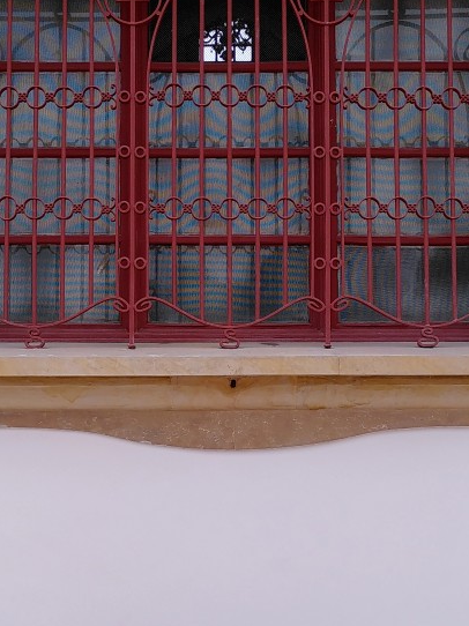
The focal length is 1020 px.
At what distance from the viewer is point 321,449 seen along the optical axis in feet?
13.5

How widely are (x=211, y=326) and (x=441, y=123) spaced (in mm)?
1367

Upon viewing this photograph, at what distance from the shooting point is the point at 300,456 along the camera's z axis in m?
4.12

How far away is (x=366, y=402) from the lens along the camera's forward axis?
13.5 feet

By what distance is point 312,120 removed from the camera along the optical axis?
14.8 feet

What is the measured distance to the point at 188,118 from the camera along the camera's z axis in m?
4.59

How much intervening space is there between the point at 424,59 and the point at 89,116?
58.2 inches

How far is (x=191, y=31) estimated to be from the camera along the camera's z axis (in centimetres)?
467

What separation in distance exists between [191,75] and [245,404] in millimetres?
1541

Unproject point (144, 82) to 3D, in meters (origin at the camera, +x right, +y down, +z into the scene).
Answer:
(-0.39, -1.00, 4.54)

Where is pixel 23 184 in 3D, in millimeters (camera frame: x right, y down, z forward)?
(-924, -562, 4510)

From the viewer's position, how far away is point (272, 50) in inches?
183

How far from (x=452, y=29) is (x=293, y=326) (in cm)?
147

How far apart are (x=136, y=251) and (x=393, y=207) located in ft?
3.75

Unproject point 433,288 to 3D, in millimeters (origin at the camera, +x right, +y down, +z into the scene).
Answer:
(879, -107, 4530)

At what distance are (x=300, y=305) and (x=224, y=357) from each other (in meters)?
0.70

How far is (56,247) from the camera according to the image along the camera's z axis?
4.51 meters

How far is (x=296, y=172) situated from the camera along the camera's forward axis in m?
4.56
